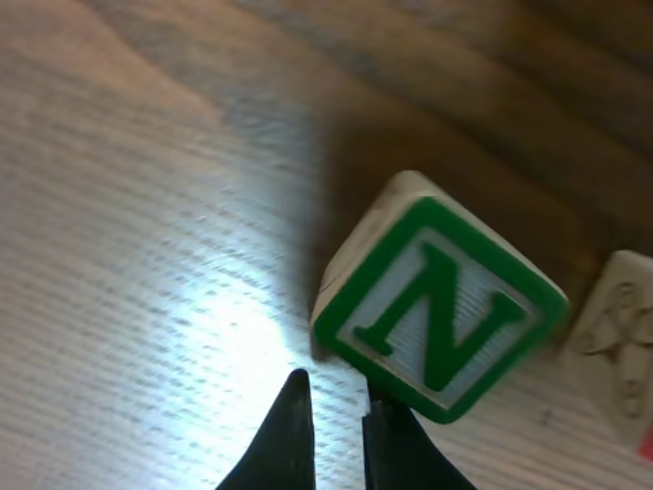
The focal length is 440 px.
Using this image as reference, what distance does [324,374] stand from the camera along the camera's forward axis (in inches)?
4.20

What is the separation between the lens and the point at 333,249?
0.098 meters

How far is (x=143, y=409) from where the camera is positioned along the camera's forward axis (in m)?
0.114

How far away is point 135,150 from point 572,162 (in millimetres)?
92

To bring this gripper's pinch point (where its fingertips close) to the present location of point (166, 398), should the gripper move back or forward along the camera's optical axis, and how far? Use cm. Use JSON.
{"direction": "forward", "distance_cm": 1.8}

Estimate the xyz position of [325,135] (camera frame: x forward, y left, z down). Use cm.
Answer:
(9.2, 0.0, -2.3)

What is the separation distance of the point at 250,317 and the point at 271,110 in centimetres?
4.7

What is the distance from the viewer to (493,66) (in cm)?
8.6

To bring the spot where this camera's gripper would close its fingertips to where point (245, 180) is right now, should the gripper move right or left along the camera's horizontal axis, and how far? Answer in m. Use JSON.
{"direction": "left", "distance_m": 0.017}

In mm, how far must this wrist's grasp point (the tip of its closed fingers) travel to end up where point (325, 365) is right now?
12

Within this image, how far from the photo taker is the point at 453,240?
0.068 meters

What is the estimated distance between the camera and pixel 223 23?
88 millimetres

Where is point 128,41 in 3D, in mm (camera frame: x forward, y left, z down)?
(90, 41, -42)

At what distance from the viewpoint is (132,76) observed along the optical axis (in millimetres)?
92

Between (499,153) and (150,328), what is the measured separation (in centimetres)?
9.0

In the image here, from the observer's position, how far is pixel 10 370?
0.115 metres

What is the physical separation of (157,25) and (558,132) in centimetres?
8.4

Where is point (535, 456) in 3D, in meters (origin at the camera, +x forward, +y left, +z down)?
(0.108, -0.051, 0.052)

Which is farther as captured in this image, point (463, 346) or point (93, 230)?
point (93, 230)

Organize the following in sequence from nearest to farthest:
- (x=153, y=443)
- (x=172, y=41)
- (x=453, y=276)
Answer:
(x=453, y=276)
(x=172, y=41)
(x=153, y=443)

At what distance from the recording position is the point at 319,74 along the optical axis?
0.089 meters

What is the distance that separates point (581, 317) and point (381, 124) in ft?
0.199

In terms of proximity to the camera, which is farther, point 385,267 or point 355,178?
point 355,178

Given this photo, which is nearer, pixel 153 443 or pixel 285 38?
pixel 285 38

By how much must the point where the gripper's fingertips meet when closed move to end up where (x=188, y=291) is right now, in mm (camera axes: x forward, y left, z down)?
(9, 32, -23)

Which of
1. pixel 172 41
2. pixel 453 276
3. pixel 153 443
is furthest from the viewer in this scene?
pixel 153 443
